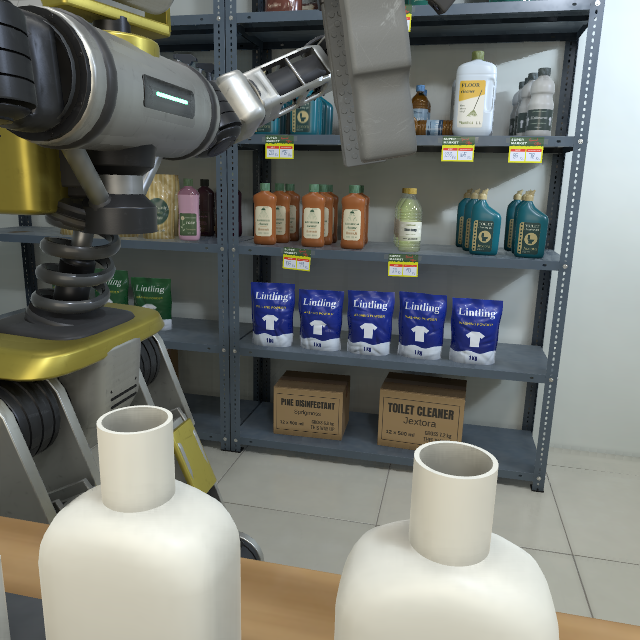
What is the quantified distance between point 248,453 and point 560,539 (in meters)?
1.193

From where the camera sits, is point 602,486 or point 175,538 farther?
point 602,486

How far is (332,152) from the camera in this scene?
7.888ft

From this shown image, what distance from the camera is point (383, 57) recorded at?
0.197 m

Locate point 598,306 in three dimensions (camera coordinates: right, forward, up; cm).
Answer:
(112.2, 230.2, 5.4)

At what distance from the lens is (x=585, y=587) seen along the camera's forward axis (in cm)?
160.2

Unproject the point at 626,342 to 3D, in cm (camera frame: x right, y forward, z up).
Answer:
(123.8, 230.9, -9.1)

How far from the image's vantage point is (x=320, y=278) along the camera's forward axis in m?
2.536

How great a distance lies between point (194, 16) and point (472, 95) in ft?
3.300

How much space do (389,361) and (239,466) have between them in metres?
0.720

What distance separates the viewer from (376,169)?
237.9 centimetres

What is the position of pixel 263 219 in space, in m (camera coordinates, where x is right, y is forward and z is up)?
(-0.214, 2.166, 0.381)

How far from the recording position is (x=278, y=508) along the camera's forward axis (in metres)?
1.954

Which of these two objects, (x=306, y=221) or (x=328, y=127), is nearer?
(x=306, y=221)

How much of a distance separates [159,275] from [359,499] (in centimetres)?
141.4

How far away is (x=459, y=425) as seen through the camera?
2.180 m

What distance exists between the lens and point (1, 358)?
62.8 centimetres

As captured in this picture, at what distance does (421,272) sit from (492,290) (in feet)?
0.990

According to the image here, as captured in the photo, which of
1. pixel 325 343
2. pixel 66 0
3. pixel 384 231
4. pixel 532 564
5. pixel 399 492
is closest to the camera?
pixel 532 564

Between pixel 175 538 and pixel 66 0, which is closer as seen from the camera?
pixel 175 538

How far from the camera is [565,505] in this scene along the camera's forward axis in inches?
79.39

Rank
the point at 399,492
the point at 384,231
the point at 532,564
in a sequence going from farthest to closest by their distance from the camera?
1. the point at 384,231
2. the point at 399,492
3. the point at 532,564

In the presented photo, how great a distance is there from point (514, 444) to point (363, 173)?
1.278 metres
